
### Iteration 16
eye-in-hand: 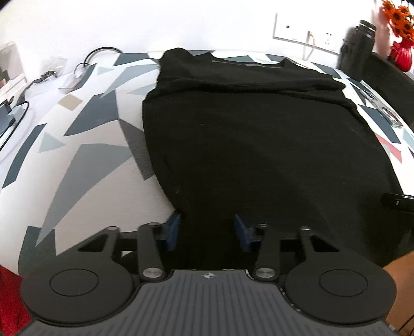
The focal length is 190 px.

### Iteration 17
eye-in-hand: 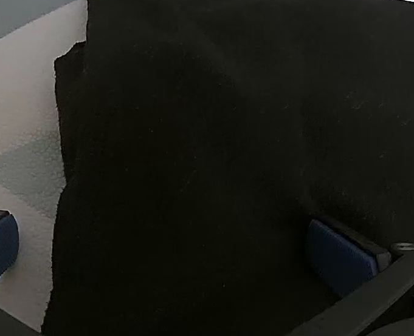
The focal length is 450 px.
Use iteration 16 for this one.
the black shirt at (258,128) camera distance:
10 inches
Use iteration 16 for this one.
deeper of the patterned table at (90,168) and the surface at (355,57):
the surface at (355,57)

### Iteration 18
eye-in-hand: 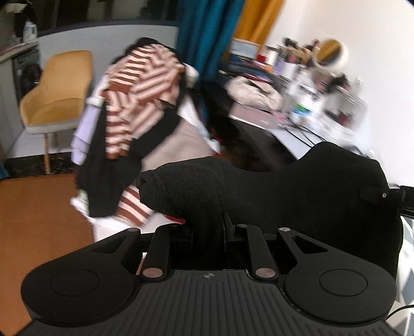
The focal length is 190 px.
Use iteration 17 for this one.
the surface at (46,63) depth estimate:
7 inches
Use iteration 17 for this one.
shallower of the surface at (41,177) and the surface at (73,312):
the surface at (73,312)
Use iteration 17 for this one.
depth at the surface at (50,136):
7 inches
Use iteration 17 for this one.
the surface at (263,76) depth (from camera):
7 inches
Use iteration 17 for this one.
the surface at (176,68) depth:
7 inches
